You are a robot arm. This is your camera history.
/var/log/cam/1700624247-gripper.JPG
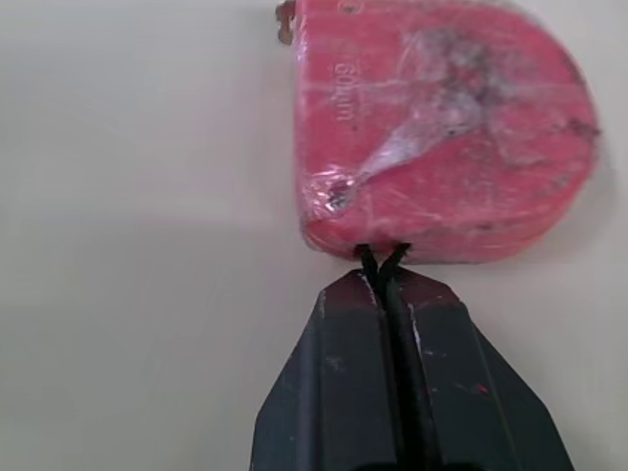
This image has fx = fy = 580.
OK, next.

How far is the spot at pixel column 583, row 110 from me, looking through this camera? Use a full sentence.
From the viewpoint of this photo, the spot at pixel column 583, row 110 is 9.6 centimetres away.
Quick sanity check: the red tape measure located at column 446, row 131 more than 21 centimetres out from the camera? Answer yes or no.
No
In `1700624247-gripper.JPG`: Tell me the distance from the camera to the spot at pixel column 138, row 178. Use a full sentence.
Seen from the camera, the spot at pixel column 138, row 178 lies at a depth of 10.9 centimetres.
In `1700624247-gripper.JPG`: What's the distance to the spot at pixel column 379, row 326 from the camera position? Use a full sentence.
The depth of the spot at pixel column 379, row 326 is 7.8 centimetres.
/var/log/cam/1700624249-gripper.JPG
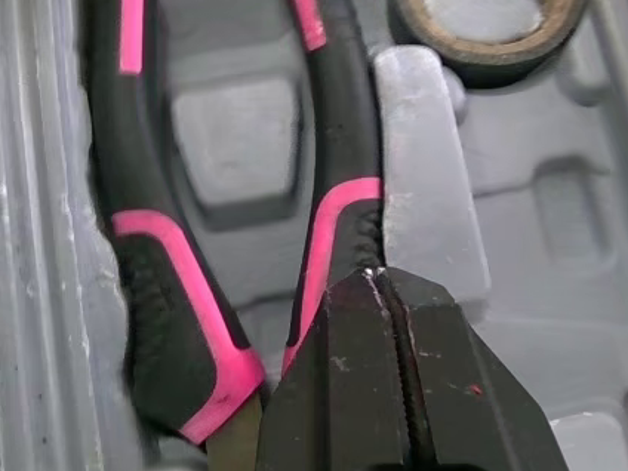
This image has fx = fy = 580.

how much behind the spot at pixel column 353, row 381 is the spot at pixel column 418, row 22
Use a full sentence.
The spot at pixel column 418, row 22 is farther from the camera than the spot at pixel column 353, row 381 by 5.5 centimetres.
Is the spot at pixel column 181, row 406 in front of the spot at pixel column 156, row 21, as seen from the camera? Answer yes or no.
Yes
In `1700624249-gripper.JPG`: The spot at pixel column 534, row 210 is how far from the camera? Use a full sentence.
The range from the camera to the spot at pixel column 534, row 210 is 11.4 centimetres.
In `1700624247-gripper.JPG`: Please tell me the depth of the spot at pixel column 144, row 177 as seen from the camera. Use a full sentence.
In camera coordinates, the spot at pixel column 144, row 177 has a depth of 10.9 centimetres.
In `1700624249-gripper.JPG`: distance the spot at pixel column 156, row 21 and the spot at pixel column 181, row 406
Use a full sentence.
The 3D distance between the spot at pixel column 156, row 21 and the spot at pixel column 181, row 406 comes to 7.8 centimetres.
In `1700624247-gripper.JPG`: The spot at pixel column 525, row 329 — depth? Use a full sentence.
The camera's distance to the spot at pixel column 525, row 329 comes out to 9.4 centimetres.
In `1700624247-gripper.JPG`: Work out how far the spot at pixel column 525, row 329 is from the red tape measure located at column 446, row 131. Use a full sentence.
The segment joining the spot at pixel column 525, row 329 and the red tape measure located at column 446, row 131 has a length of 3.5 centimetres.
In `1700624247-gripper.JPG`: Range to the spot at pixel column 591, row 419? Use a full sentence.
The range from the camera to the spot at pixel column 591, row 419 is 8.9 centimetres.
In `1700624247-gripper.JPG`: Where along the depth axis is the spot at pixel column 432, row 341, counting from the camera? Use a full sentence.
The camera is separated from the spot at pixel column 432, row 341 by 7.3 centimetres.
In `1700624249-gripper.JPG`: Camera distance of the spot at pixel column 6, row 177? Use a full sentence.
The spot at pixel column 6, row 177 appears at a camera distance of 10.7 centimetres.
